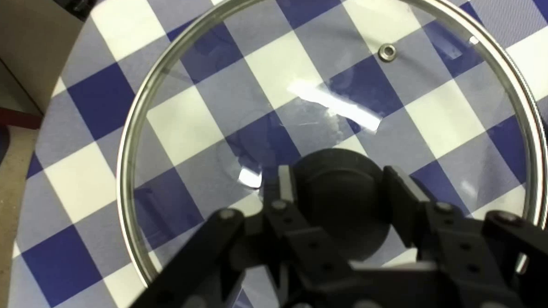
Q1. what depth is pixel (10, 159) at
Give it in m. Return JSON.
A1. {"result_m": 1.027}

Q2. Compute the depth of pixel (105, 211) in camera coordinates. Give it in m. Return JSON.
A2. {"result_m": 0.245}

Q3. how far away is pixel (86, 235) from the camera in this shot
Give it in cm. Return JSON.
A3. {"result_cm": 24.5}

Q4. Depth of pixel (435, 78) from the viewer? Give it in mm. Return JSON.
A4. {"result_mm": 242}

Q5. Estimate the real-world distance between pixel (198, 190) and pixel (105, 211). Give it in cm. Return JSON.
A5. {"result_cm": 6.8}

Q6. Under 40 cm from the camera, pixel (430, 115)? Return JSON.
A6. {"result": true}

